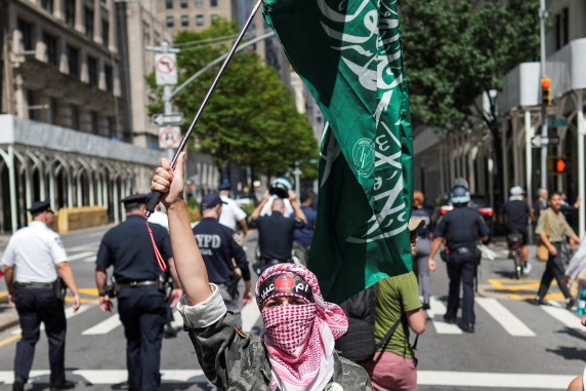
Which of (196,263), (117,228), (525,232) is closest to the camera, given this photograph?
(196,263)

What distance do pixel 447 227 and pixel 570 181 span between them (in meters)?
22.9

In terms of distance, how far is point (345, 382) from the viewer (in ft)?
9.60

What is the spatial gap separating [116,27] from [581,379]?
7075 cm

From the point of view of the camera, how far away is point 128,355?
7.81 meters

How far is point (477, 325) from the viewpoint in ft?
37.3

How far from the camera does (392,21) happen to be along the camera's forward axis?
393 cm

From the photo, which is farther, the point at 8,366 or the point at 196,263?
the point at 8,366

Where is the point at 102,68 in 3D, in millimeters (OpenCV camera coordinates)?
(-15535, -10391, 64029)

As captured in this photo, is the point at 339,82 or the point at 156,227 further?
the point at 156,227

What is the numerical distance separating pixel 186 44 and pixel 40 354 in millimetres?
45051

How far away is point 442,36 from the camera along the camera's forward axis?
90.9 ft

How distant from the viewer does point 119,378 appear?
28.5 ft

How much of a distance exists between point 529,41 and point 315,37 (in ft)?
86.0

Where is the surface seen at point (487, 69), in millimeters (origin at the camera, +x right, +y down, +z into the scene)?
(6703, -4351, 26980)

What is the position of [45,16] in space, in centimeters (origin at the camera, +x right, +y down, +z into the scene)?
(-1602, -1154, 5061)

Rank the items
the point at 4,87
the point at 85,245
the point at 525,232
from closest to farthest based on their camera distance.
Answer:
the point at 525,232 → the point at 85,245 → the point at 4,87

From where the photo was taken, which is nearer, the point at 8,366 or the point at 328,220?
the point at 328,220

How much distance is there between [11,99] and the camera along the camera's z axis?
45.9 metres

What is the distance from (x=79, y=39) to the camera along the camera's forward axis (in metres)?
57.7

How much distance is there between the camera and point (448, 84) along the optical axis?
88.8 feet

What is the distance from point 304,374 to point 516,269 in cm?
1470

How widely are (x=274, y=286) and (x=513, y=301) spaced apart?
11.7m
